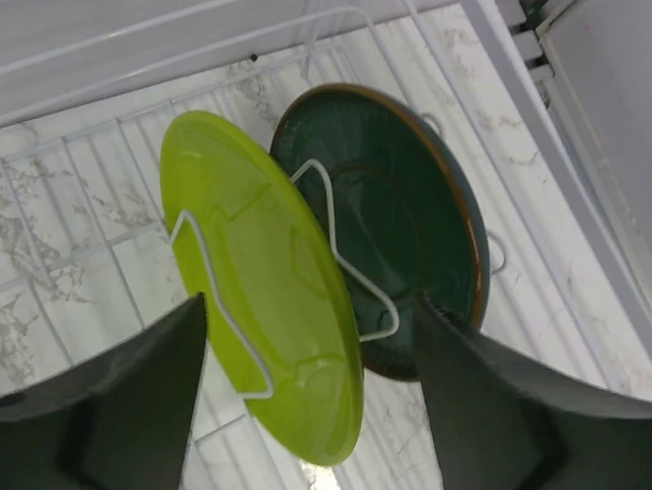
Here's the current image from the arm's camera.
Query: Find the dark teal plate. Give the pixel, then the depth in millimetres.
Result: 396,212, 200mm
Query: How far is the lime green plate at 262,286 from me, looking through this camera? A rough figure will do.
Result: 168mm
Query: If I'm looking through this camera, how far away is the surface at 233,30? A rough figure will do.
Result: 262mm
